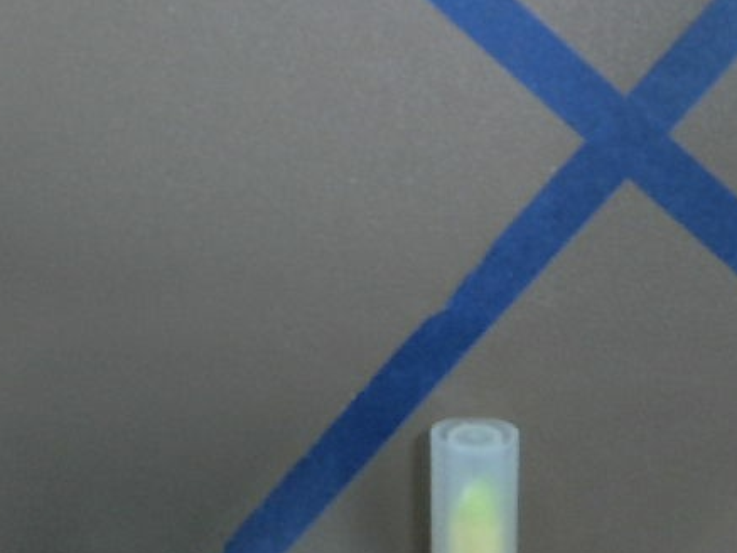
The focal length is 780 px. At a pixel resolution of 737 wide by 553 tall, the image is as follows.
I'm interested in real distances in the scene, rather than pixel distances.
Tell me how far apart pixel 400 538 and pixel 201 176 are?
0.257 ft

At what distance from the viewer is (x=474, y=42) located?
5.26 inches

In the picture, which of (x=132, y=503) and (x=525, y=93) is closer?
(x=525, y=93)

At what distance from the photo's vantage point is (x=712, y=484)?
0.146 metres

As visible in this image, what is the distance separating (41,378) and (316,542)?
0.061 meters

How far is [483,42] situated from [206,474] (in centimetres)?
9.6

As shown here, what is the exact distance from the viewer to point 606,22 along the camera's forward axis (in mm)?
132

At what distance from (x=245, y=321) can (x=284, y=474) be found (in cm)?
3.1

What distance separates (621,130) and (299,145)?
57 millimetres

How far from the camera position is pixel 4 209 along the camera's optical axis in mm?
146

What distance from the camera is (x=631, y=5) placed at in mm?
131

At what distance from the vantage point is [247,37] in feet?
0.448

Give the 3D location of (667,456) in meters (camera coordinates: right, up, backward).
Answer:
(0.056, -0.034, -0.146)

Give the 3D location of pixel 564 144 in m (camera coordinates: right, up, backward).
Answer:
(0.035, 0.024, -0.136)

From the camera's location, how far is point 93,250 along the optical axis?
146mm

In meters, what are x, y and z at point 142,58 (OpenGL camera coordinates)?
(-0.040, 0.039, -0.139)

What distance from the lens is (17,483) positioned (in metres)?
0.156

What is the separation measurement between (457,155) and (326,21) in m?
0.033

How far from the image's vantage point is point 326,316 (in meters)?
0.145
